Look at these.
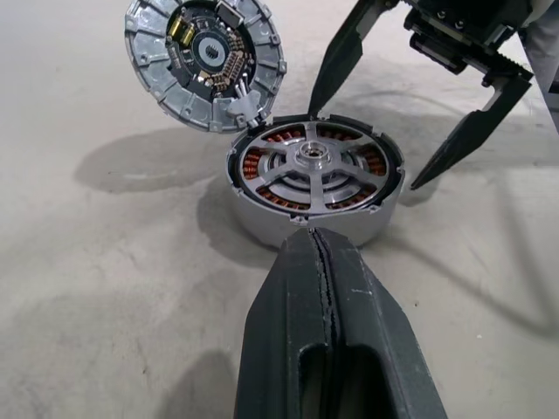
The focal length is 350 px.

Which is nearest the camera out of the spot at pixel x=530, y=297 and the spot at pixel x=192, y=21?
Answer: spot at pixel x=530, y=297
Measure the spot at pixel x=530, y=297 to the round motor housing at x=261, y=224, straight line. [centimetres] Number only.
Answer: 12.8
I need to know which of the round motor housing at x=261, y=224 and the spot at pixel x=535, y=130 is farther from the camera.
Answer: spot at pixel x=535, y=130
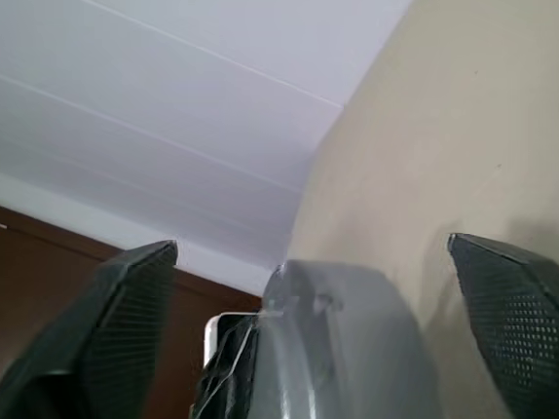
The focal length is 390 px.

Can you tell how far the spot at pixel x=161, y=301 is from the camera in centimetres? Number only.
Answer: 8.9
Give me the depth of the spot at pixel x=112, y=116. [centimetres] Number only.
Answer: 92.0
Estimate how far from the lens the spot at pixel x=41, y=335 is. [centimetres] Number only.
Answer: 6.0
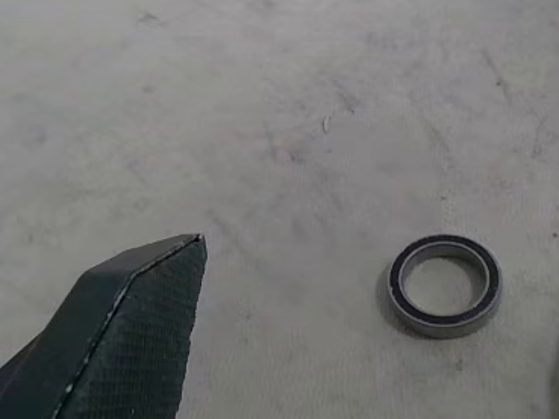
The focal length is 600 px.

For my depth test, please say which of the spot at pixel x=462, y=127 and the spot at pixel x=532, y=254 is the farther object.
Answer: spot at pixel x=462, y=127
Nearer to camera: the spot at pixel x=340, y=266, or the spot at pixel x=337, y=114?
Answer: spot at pixel x=340, y=266
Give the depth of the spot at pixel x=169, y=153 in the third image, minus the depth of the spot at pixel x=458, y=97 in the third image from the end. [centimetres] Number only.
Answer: -14.1
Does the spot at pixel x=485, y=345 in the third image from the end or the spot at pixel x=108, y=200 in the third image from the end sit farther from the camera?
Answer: spot at pixel x=108, y=200 in the third image from the end
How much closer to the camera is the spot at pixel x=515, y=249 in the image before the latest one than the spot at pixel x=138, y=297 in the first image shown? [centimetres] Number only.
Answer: 7.6
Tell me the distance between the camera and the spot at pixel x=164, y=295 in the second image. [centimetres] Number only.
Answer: 9.1
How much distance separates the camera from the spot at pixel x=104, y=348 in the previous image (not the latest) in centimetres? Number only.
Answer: 6.2
